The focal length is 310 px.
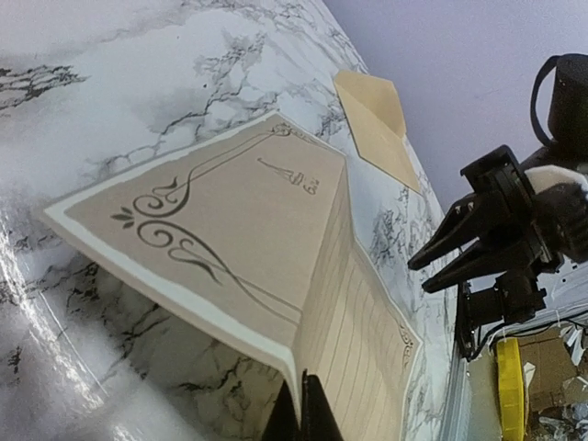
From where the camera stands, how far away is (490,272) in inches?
7.33

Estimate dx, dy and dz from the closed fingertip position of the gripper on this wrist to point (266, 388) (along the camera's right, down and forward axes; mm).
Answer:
(-16, 20, 35)

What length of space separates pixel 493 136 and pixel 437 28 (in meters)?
0.252

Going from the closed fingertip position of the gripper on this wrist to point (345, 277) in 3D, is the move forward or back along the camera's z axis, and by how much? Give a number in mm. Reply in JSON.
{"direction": "forward", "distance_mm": 108}

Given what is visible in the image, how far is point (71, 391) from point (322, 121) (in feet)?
0.874

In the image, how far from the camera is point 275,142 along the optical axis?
18.9cm

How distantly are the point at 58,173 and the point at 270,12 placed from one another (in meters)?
0.299

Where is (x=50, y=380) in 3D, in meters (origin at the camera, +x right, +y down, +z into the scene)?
(-0.075, 0.046, 0.064)

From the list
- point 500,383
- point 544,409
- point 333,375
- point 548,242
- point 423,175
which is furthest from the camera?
point 544,409

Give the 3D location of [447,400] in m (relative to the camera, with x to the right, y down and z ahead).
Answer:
(0.177, 0.207, 0.303)

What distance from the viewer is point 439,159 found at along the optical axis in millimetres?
602

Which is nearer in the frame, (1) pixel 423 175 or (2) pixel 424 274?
(2) pixel 424 274

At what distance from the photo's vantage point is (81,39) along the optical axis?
0.343 feet

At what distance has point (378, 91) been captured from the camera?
402 millimetres

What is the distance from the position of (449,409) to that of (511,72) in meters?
0.608

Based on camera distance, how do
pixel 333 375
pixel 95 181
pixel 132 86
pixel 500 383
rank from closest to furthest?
pixel 95 181 < pixel 132 86 < pixel 333 375 < pixel 500 383

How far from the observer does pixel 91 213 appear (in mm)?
87

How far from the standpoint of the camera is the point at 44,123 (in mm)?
86

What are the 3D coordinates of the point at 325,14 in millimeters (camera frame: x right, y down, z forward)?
(48, -395, 484)

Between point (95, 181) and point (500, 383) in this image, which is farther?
point (500, 383)

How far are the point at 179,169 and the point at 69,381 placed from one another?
0.093m

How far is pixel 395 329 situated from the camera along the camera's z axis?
238 mm

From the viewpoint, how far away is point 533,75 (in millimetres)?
451

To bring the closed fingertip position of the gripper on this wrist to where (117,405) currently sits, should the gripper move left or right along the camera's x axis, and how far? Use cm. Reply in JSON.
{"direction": "left", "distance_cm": 6.0}

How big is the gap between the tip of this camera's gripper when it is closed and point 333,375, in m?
0.071

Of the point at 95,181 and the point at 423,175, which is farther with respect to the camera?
the point at 423,175

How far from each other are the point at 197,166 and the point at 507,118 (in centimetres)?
63.2
